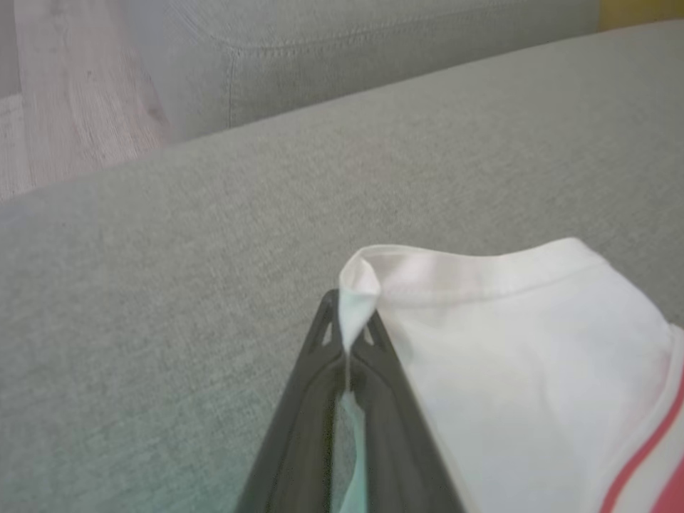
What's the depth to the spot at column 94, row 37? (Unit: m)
Somewhere near 0.843 m.
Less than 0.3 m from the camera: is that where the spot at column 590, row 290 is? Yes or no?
Yes.
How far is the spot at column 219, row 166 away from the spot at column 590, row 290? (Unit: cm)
~17.5 cm
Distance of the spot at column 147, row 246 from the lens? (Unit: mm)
Around 145 mm.
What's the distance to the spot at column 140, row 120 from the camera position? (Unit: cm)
About 71.5 cm from the camera.
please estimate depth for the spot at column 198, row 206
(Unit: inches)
The depth is 6.2 in.
